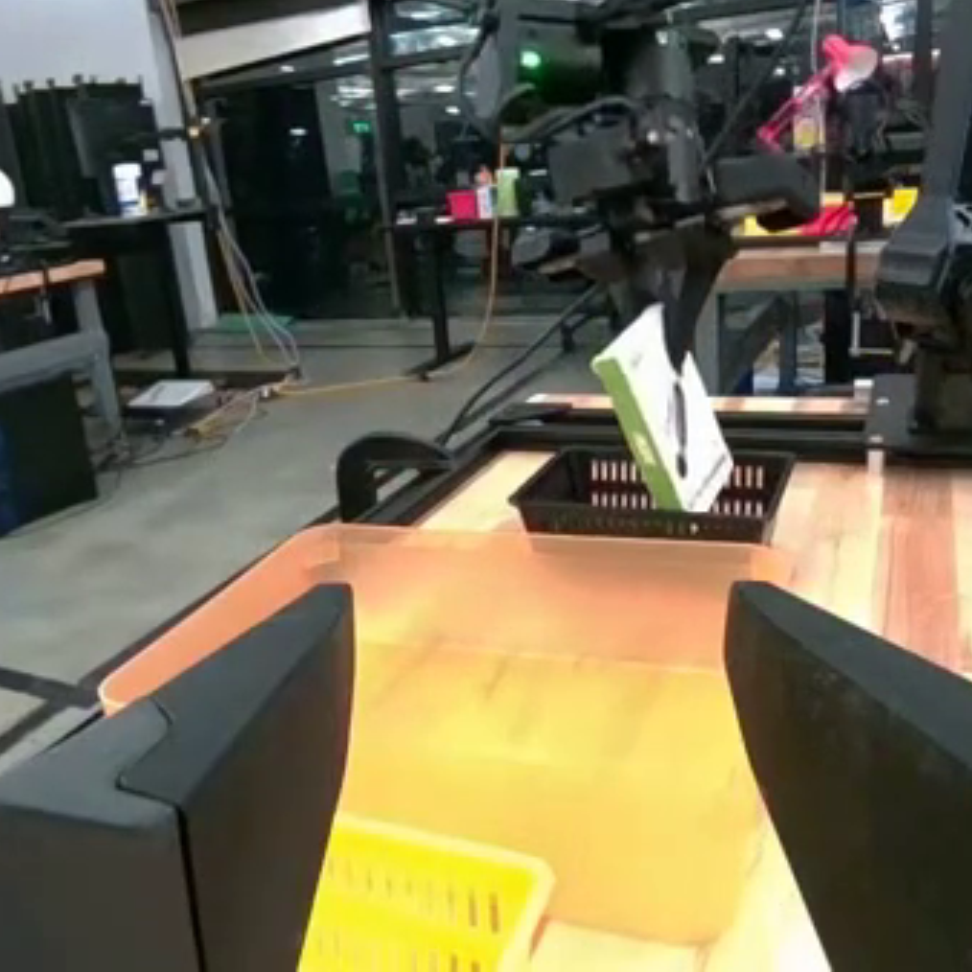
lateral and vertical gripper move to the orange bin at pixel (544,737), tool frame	Right: 3 cm and down: 20 cm.
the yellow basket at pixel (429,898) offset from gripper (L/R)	Left: 2 cm.
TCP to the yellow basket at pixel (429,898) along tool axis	12 cm.
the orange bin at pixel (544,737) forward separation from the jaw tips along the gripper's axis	26 cm.
